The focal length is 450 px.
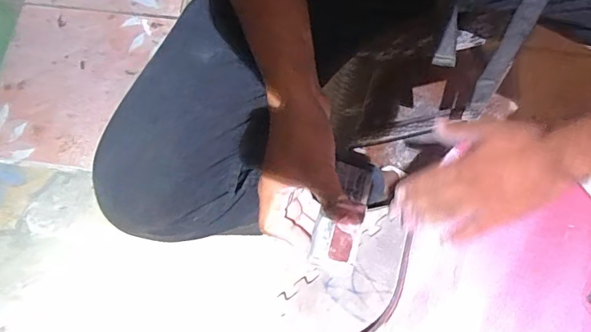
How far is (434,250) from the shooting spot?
480mm

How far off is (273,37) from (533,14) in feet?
0.934

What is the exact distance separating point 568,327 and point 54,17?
46.59 inches

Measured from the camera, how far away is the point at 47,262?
92.6cm

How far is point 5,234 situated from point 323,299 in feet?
2.595

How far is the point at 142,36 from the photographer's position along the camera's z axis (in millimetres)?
1057

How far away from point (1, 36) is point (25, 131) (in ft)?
0.878

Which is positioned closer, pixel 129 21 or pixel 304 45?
pixel 304 45

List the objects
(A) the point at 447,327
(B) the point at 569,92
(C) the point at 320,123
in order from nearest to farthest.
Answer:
(C) the point at 320,123
(A) the point at 447,327
(B) the point at 569,92

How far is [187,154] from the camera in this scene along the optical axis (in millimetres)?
397

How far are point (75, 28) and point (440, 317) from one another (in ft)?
3.382

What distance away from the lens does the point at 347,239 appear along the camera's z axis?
385 millimetres

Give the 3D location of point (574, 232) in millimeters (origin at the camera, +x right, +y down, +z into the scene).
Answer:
(295, 71, 476)

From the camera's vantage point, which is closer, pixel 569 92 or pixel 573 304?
pixel 573 304

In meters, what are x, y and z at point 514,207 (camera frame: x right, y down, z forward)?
(0.220, 0.041, 0.452)

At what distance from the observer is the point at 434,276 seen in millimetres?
474

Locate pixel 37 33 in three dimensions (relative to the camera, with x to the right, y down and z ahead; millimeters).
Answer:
(-616, -317, 1072)

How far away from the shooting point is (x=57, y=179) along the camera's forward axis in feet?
3.208

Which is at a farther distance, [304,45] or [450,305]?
[450,305]

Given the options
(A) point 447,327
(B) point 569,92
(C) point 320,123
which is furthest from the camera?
(B) point 569,92

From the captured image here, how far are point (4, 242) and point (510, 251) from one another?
3.201 feet

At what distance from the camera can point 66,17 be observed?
108.4 cm

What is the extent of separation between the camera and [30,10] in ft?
3.574
